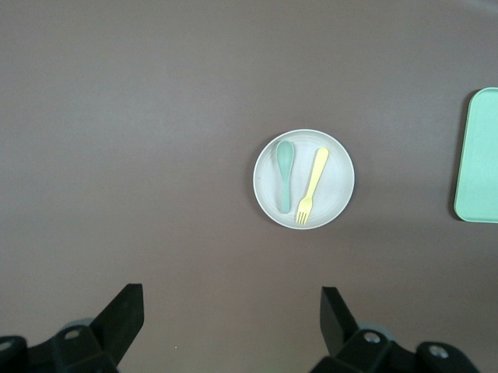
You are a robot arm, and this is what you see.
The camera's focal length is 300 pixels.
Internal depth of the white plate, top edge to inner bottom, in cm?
1.6
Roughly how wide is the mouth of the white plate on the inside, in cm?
18.9
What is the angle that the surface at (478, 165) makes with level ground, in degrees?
2
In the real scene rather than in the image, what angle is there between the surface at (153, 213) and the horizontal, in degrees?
0
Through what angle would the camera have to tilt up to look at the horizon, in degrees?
83
